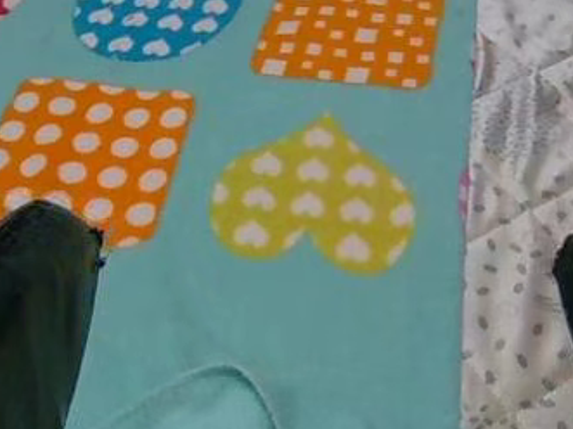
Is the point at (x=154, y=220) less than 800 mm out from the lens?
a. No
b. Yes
b
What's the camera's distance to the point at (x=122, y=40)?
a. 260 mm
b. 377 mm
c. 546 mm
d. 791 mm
c
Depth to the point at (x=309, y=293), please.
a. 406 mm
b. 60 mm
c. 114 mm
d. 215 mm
a
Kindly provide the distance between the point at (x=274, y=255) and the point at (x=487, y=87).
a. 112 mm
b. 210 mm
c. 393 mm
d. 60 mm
b
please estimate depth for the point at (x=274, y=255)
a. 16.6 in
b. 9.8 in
a
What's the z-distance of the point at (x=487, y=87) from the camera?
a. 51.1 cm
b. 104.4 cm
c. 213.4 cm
a
